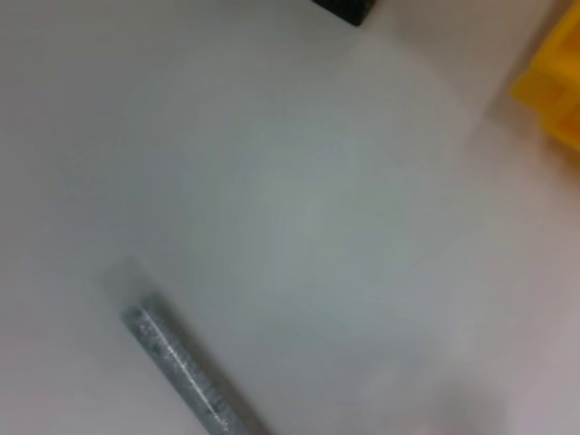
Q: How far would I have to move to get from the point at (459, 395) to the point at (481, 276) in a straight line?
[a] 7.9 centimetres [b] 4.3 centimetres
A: b
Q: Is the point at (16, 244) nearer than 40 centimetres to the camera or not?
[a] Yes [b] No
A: a
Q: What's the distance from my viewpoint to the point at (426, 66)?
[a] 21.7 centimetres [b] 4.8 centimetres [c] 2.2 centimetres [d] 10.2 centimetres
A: a
